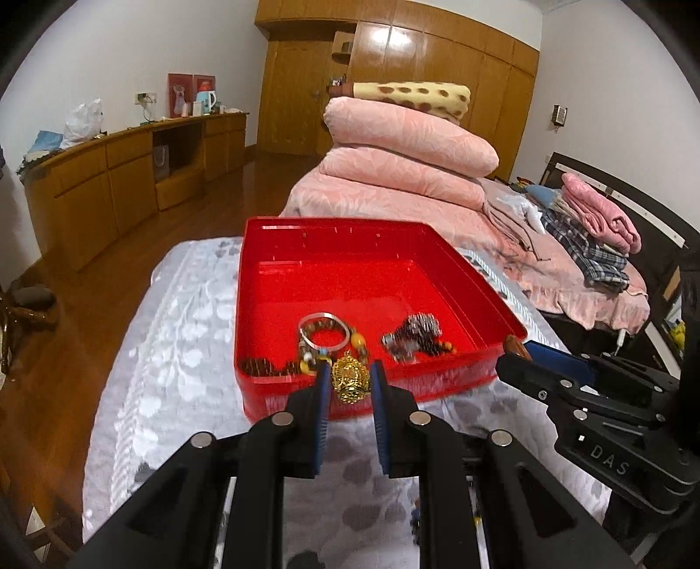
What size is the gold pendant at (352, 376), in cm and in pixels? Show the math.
Physical size ≈ 1.9 cm
Endpoints: (336, 393), (364, 365)
Size in the image = √((364 − 336)² + (393 − 365)²) = 40 px
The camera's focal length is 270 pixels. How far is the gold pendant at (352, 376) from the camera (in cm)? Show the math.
Distance from the camera = focal length × physical size / size in the image = 270 × 1.9 / 40 = 12.8 cm
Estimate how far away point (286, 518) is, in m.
0.128
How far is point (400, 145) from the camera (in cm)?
80.5
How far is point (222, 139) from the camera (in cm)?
187.8
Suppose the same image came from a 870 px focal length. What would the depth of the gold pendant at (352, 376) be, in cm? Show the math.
Distance from the camera = focal length × physical size / size in the image = 870 × 1.9 / 40 = 41.3 cm
